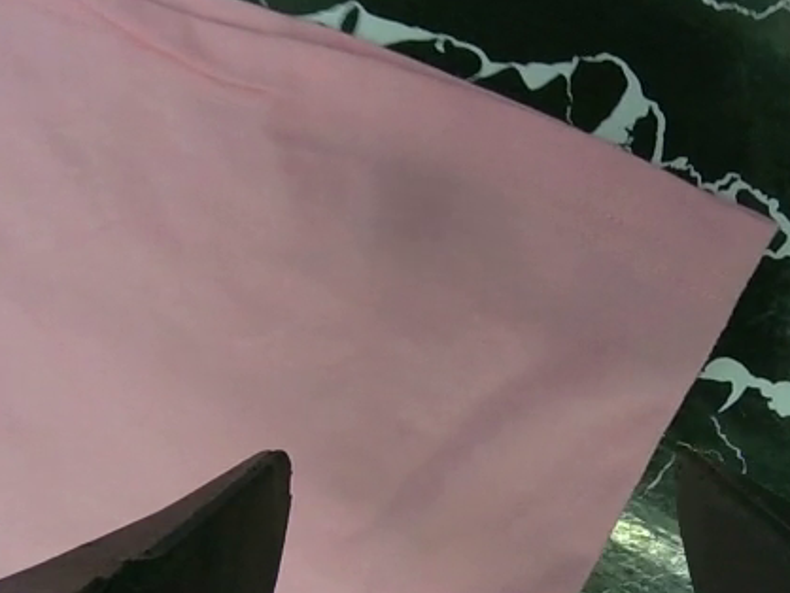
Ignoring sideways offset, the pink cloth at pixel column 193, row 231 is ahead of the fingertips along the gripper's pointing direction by 7.9 cm.
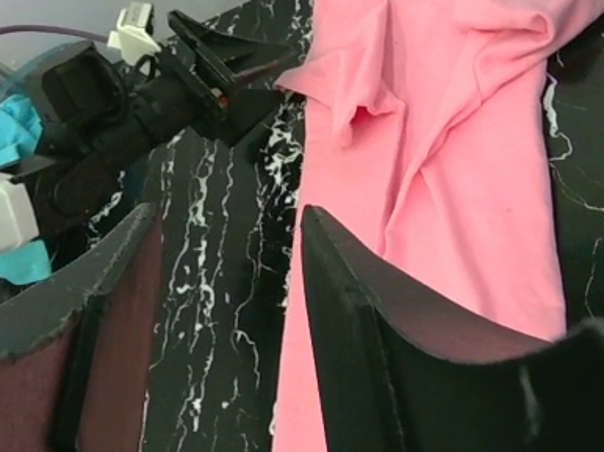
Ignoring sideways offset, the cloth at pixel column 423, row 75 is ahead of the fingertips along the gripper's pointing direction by 31.1 cm.
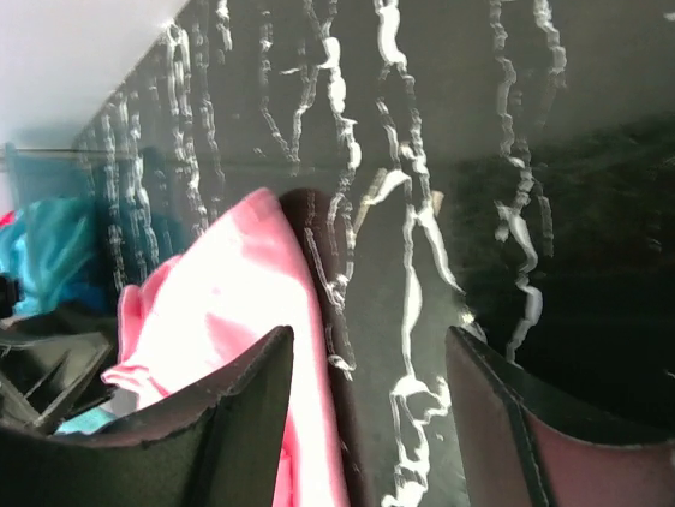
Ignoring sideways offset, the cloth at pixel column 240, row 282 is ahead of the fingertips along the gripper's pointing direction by 5.3 cm.
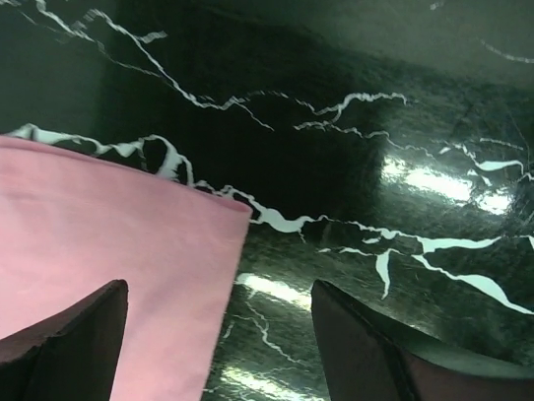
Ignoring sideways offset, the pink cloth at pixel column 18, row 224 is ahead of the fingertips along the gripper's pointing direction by 5.5 cm.
